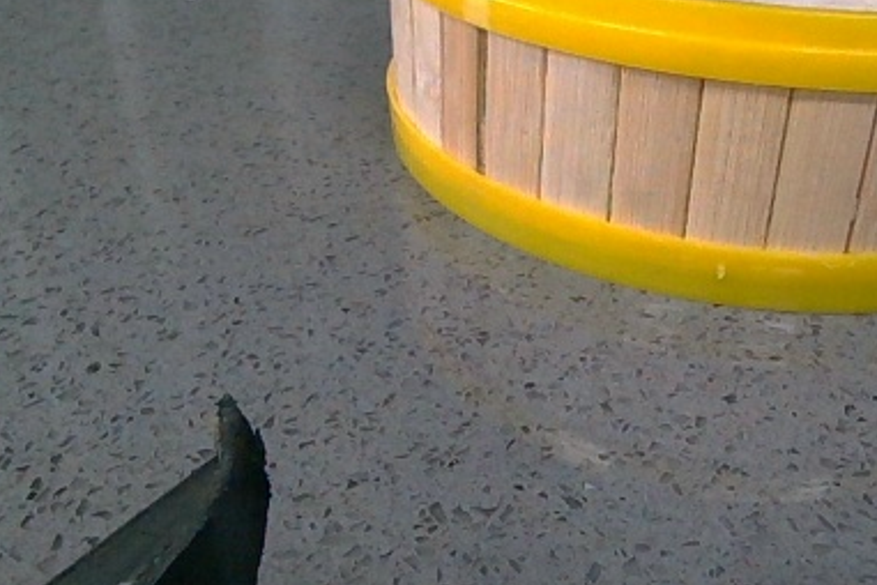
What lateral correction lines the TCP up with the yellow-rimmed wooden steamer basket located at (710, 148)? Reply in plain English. Relative to the jaws, the side-to-side position of the yellow-rimmed wooden steamer basket located at (710, 148) is 2.3 centimeters right.
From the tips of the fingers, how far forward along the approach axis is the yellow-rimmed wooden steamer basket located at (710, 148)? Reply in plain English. Projected onto the approach axis, the distance from the fingertips to the yellow-rimmed wooden steamer basket located at (710, 148) comes to 10.5 centimeters.
